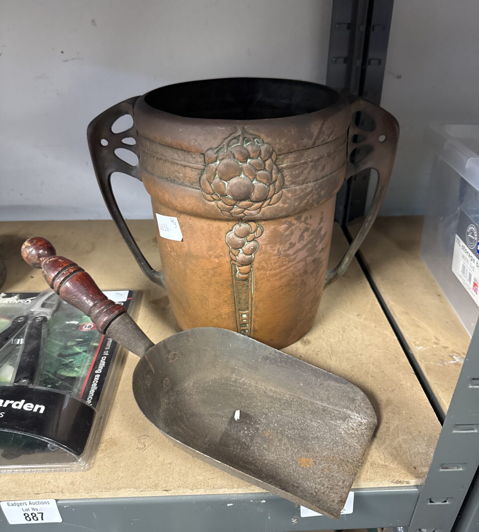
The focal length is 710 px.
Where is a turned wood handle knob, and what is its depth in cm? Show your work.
Pixel: (71, 282)
Edge pixels: (24, 242), (112, 320)
Span in pixels = √((112 - 24)² + (320 - 242)²) = 118 px
Physical span ≈ 11.6 cm
Depth = focal length · physical span / span in pixels = 710 · 11.6 / 118 = 69.8 cm
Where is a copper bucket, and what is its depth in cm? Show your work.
Pixel: (245, 193)
Edge pixels: (198, 82), (305, 333)
Span in pixels = √((305 - 198)² + (333 - 82)²) = 273 px
Physical span ≈ 26.3 cm
Depth = focal length · physical span / span in pixels = 710 · 26.3 / 273 = 68.4 cm
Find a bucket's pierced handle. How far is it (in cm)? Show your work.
Pixel: (112, 165)
Edge pixels: (106, 110), (150, 280)
Span in pixels = √((150 - 106)² + (280 - 110)²) = 176 px
Physical span ≈ 18.2 cm
Depth = focal length · physical span / span in pixels = 710 · 18.2 / 176 = 73.4 cm
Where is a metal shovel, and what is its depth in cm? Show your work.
Pixel: (235, 399)
Edge pixels: (22, 253), (354, 474)
Span in pixels = √((354 - 22)² + (474 - 253)²) = 399 px
Physical span ≈ 39.2 cm
Depth = focal length · physical span / span in pixels = 710 · 39.2 / 399 = 69.8 cm
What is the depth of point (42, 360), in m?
0.745
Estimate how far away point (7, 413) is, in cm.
66.5
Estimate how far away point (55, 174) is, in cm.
100.1
